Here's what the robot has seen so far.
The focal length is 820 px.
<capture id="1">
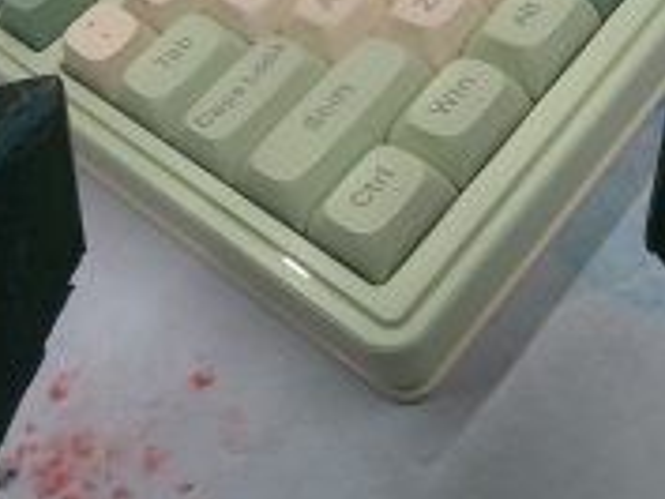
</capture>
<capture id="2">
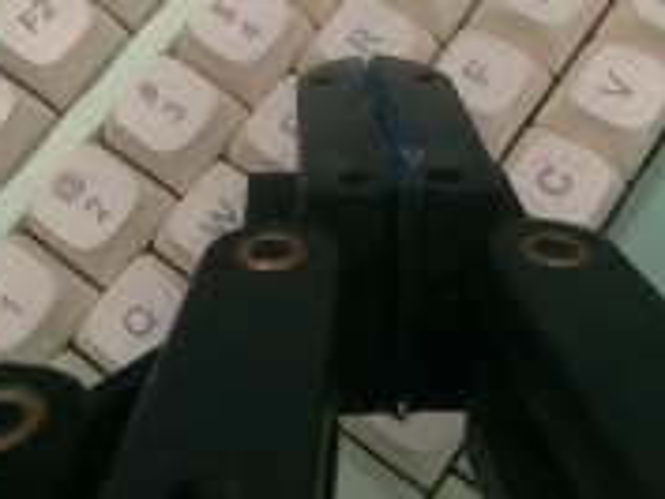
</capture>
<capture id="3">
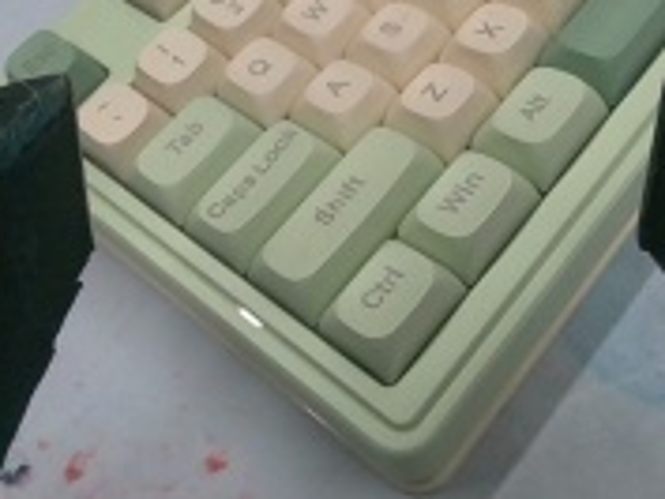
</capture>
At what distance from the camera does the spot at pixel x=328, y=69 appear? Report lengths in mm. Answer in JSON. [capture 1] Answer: {"estimate_mm": 163}
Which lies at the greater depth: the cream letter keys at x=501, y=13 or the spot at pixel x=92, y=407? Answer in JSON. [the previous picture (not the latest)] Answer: {"estimate": "cream letter keys at x=501, y=13"}
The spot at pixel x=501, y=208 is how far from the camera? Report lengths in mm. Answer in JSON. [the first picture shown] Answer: {"estimate_mm": 144}
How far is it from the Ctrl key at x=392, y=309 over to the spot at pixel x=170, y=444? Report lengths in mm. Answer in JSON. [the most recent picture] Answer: {"estimate_mm": 62}
